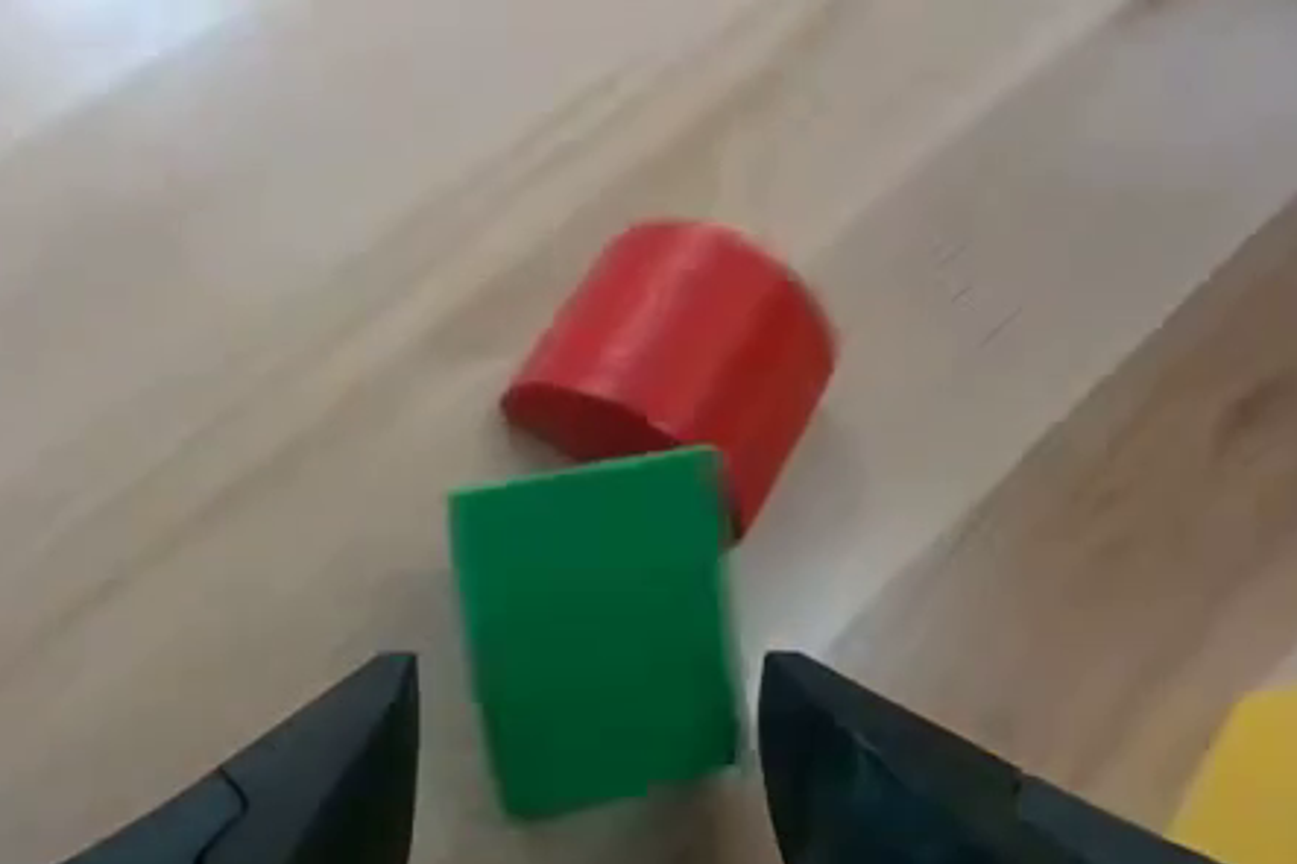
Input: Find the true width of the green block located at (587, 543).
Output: 0.028 m
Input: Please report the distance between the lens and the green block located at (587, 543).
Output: 0.103 m
